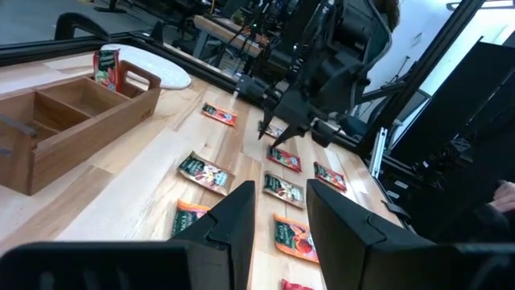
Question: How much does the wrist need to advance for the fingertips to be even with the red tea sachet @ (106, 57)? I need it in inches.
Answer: 11.6 inches.

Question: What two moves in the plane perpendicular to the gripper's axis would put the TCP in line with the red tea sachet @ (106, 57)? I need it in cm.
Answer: Left: 23.0 centimetres, up: 5.1 centimetres.

